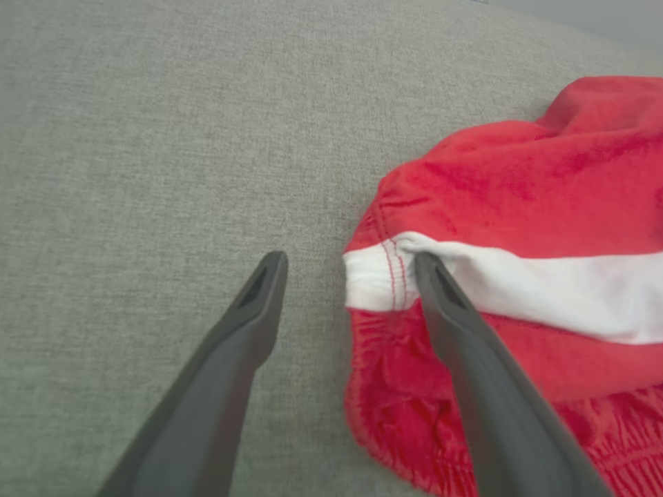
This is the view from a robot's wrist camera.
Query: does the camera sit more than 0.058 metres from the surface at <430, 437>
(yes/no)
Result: yes
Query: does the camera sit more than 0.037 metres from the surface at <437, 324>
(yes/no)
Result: yes
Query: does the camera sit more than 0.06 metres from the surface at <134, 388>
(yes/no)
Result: yes
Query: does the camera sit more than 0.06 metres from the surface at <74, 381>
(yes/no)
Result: yes
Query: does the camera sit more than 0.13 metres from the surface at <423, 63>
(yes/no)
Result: yes
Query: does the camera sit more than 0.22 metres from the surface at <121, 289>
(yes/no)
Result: no
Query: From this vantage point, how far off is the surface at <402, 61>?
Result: 0.196 metres
